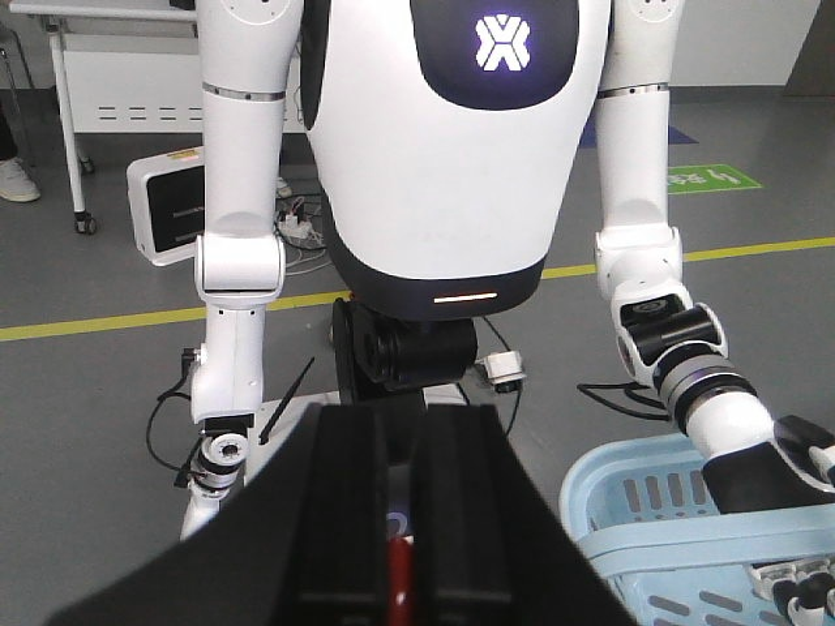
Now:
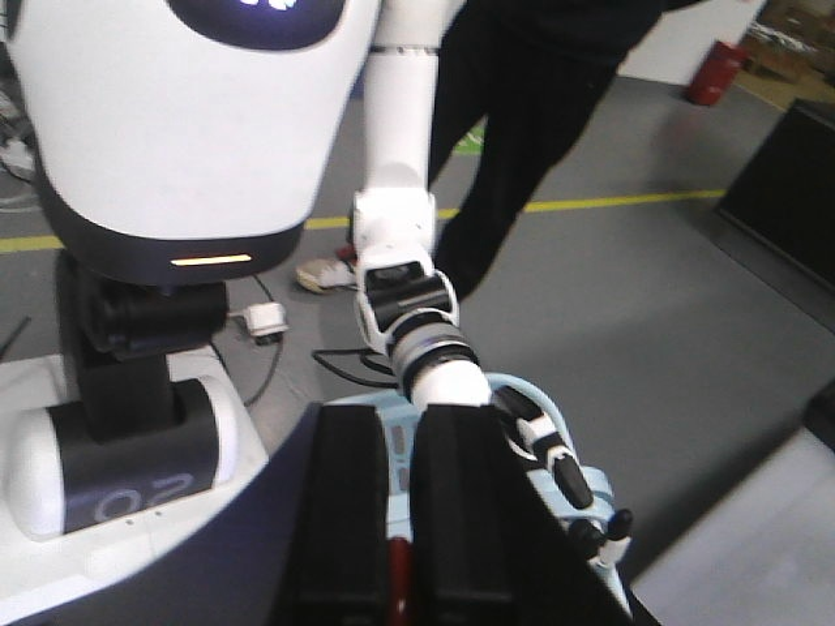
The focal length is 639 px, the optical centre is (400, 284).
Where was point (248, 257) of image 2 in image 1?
[494, 294]
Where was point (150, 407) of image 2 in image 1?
[410, 438]
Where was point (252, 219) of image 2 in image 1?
[497, 259]
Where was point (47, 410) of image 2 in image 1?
hidden
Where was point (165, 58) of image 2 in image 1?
[425, 128]
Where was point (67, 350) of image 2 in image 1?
[344, 385]
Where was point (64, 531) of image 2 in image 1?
hidden
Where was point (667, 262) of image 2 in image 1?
out of view
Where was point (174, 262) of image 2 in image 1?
[433, 300]
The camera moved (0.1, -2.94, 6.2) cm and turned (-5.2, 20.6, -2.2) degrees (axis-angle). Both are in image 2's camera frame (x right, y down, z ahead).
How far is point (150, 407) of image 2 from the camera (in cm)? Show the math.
Match in image 1: (410, 438)
Lens distortion: small
Corrected for the turn = (410, 438) rotated by (5.2, -20.6, 2.2) degrees = (168, 381)
Disparity in y = 381 - 407 = -26 px
Pixels from centre = 381 - 284 = 97 px
Depth = (focal length * move down - pixels from centre * move ahead) / disparity = (639 * (-2.94) - 97 * 6.2) / (-26) = (-1878.66 - 601.4) / (-26) = -2480.06 / (-26) = 95.4 cm
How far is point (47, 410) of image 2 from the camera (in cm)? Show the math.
Match in image 1: hidden, so can't triangulate
Estimated depth: about 89.8 cm
